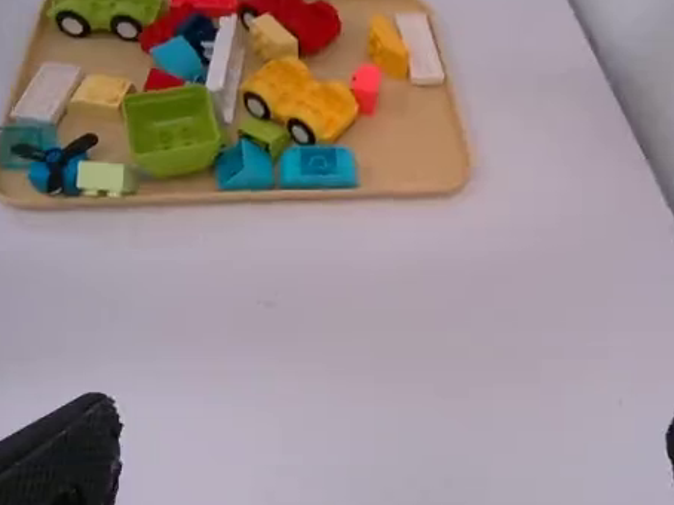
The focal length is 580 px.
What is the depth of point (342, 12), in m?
0.615
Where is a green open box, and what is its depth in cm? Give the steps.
Position in the image: (172, 131)
Edge pixels: (130, 141), (220, 122)
Size in pixels = √((220 − 130)² + (141 − 122)²) = 92 px
Real size ≈ 7.3 cm
Distance = focal length × real size ÷ size in pixels = 580 × 7.3 ÷ 92 = 46.0 cm
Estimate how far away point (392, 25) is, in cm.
60.6
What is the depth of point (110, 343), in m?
0.384
